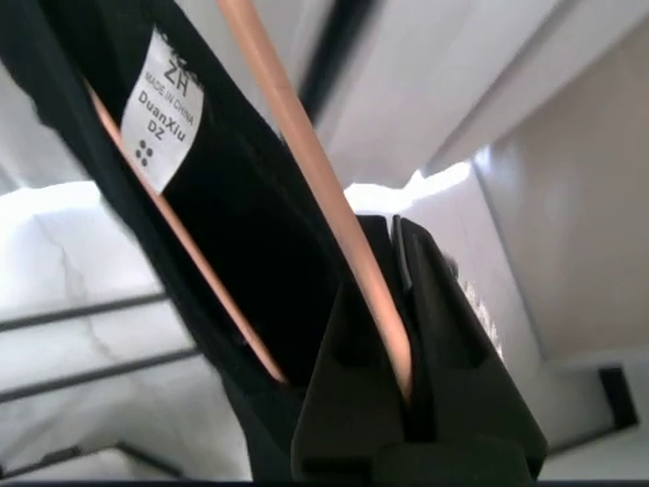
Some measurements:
Calculate the distance from the spot at pixel [395, 199] to the spot at pixel [103, 296]. Give it in centimetres. Roughly is fine. Number only.
=> 82
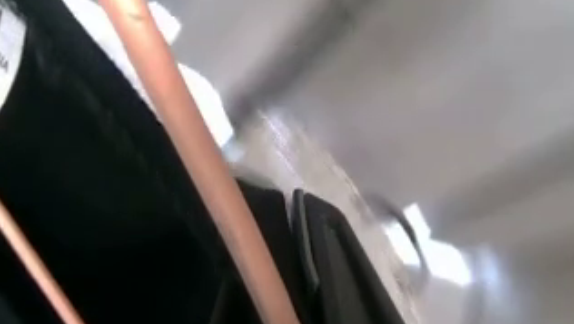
Calculate the distance from the spot at pixel [565, 199] to the spot at pixel [436, 141]. Give it in centimetres. Roughly is fine. Number only.
=> 30
